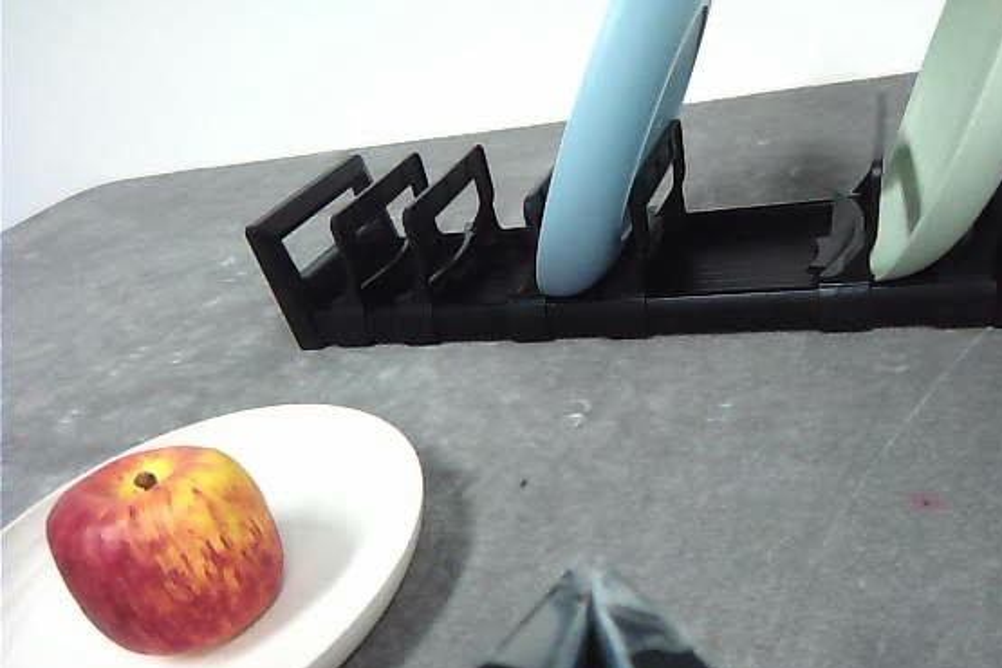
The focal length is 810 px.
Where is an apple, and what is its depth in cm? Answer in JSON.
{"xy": [163, 540], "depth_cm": 26.7}
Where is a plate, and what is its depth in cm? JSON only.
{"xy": [640, 67], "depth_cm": 32.6}
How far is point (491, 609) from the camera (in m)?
0.292
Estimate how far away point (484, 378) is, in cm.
42.3
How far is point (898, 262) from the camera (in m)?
0.351
